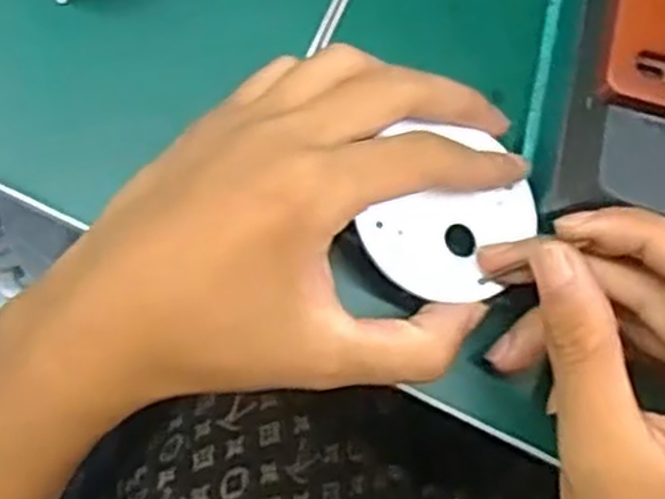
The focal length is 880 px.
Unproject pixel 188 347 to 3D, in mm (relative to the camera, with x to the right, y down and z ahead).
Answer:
(-44, 29, 263)

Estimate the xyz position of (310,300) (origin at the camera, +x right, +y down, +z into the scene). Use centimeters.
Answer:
(-0.7, 1.4, 26.4)

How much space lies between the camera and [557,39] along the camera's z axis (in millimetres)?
329

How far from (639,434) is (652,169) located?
0.078 meters

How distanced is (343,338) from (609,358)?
0.073 metres

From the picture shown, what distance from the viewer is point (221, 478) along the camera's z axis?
0.480 m

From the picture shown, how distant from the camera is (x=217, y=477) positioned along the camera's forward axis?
480mm

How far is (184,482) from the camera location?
1.569ft

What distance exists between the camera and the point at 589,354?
266mm

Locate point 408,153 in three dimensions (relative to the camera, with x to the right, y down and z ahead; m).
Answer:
(0.023, -0.030, 0.273)

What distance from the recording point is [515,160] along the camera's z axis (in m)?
0.301

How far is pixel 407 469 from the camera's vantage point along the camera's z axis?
546mm

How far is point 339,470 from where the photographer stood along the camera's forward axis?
50.6 cm

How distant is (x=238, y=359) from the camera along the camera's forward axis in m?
0.266
